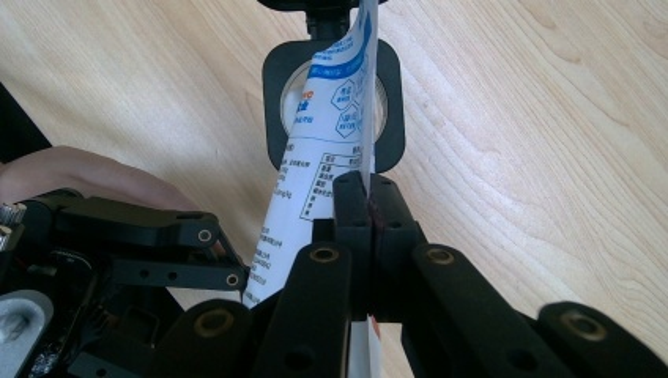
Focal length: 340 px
Which one is closer to the lens, the spot at (122, 227) or the spot at (451, 109), in this image? Use a full sentence. Answer: Of the two, the spot at (122, 227) and the spot at (451, 109), the one nearest the camera is the spot at (122, 227).
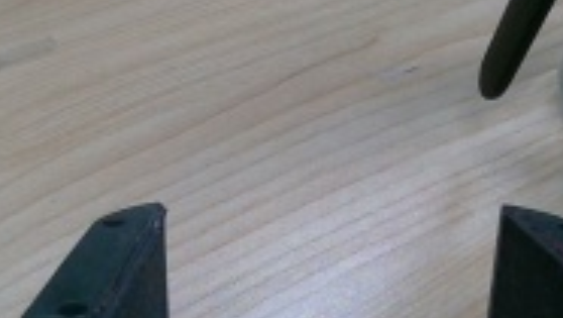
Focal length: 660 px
Which one is closer to the lens, the spot at (52, 258) or the spot at (522, 110), in this image? Use a full sentence. Answer: Of the two, the spot at (52, 258) and the spot at (522, 110), the one nearest the camera is the spot at (52, 258).
